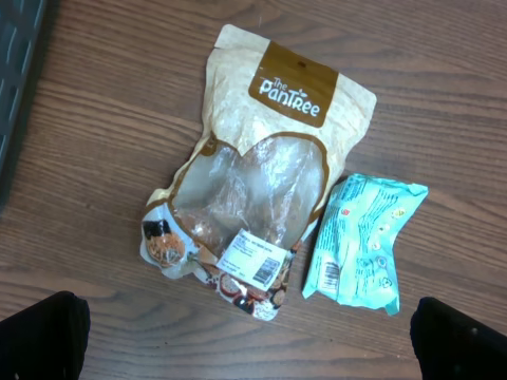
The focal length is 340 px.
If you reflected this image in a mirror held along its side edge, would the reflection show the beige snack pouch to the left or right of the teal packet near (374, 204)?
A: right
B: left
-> A
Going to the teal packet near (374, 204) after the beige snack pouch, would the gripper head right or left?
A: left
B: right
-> B
